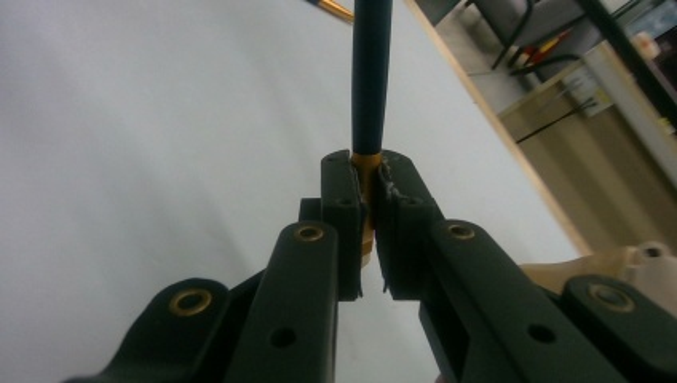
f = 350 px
Operator: What's the z-distance of the surface at (x=222, y=249) from the camera? Round it. Use a full sentence.
Robot: Relative to the camera, the surface at (x=222, y=249) sits at a depth of 0.13 metres.
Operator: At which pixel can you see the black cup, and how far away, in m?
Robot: I can't answer that: there isn't a black cup in the photo.
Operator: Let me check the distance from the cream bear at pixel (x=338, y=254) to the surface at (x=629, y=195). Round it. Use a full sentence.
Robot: This photo doesn't show any cream bear.
Operator: Where in the image can you see the dark blue pen?
Robot: (x=371, y=78)
